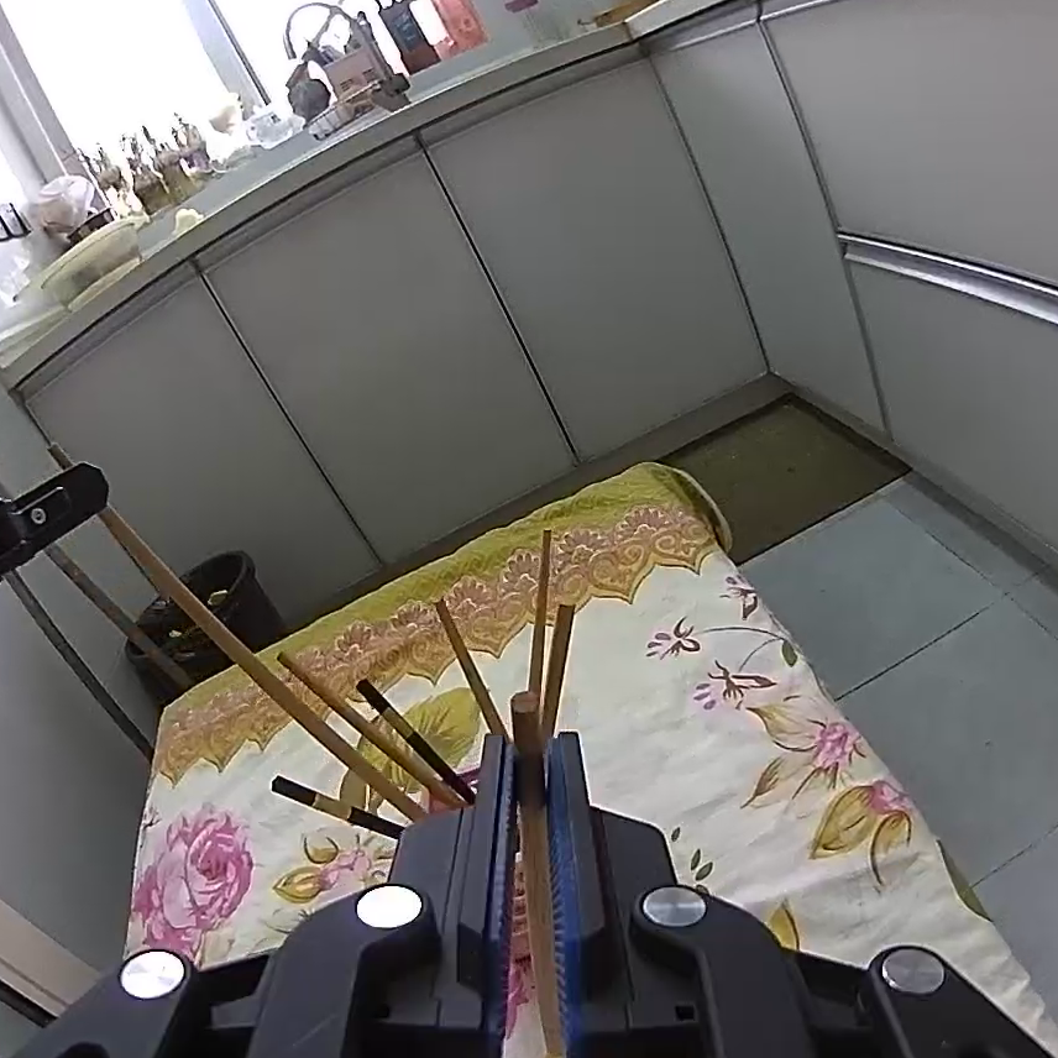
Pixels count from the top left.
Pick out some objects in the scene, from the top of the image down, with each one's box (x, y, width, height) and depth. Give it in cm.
- dark floor mat: [665, 398, 242, 164], 124.9 cm
- black trash bin: [125, 551, 162, 154], 109.9 cm

